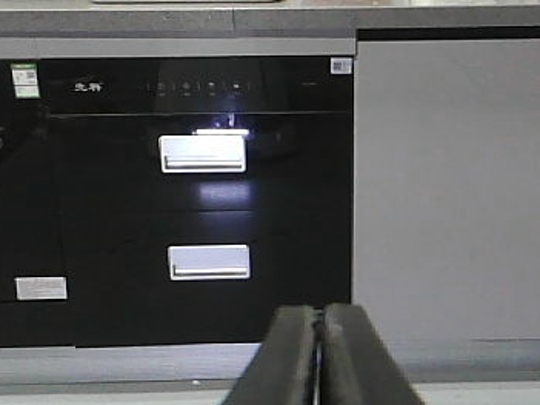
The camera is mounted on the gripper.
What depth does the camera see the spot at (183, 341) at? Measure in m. 1.67 metres, roughly.
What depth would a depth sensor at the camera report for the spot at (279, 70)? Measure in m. 1.42 metres or so.
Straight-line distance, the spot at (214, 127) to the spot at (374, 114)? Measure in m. My estimate is 0.31 metres.
